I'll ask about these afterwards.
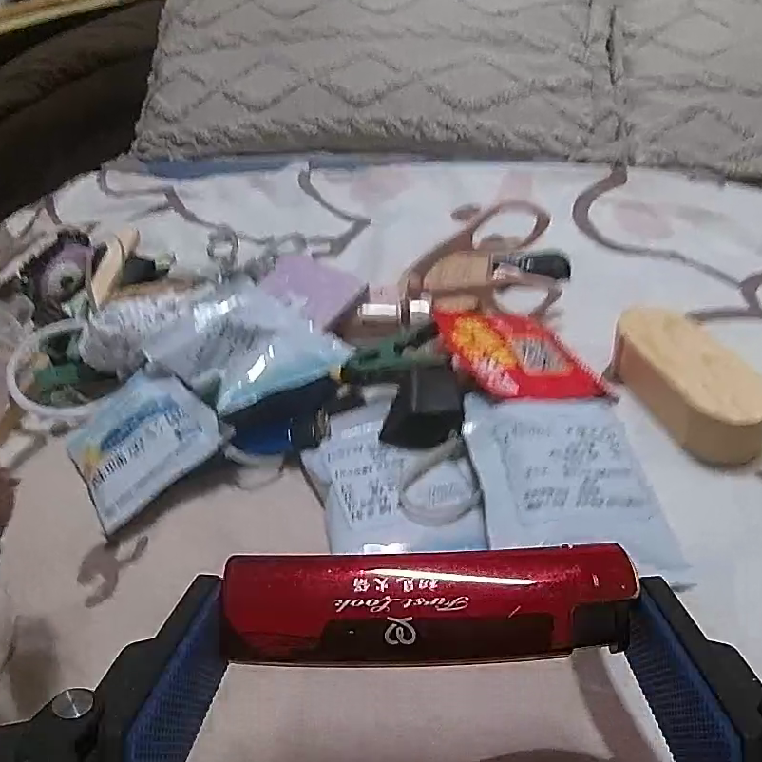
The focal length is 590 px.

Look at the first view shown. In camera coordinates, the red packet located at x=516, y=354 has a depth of 0.254 metres.
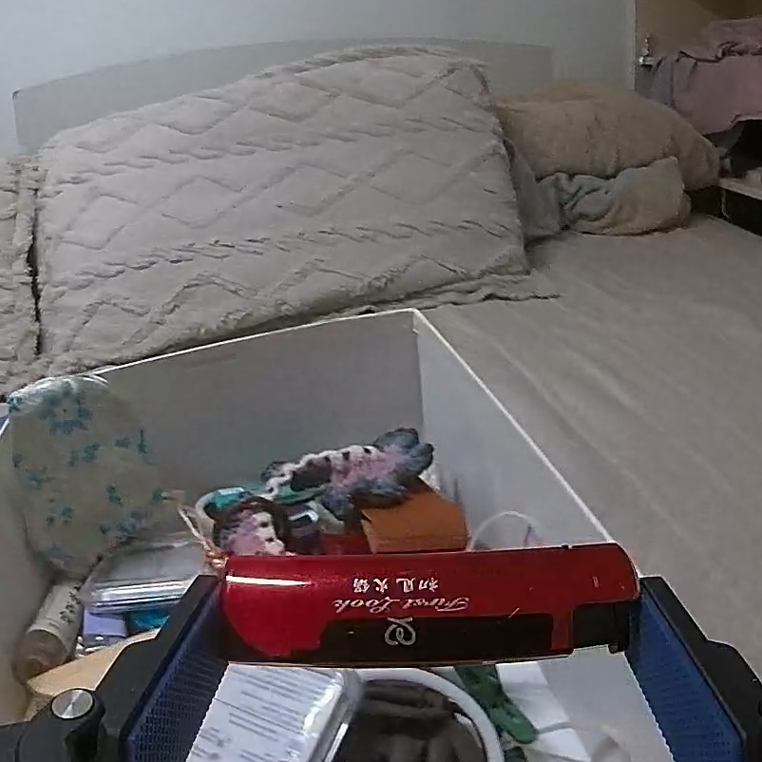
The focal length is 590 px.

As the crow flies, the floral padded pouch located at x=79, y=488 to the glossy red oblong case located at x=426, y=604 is 0.264 metres.
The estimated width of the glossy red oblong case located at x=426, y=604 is 0.021 metres.
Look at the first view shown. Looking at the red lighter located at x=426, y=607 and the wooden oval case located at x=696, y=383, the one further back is the wooden oval case.
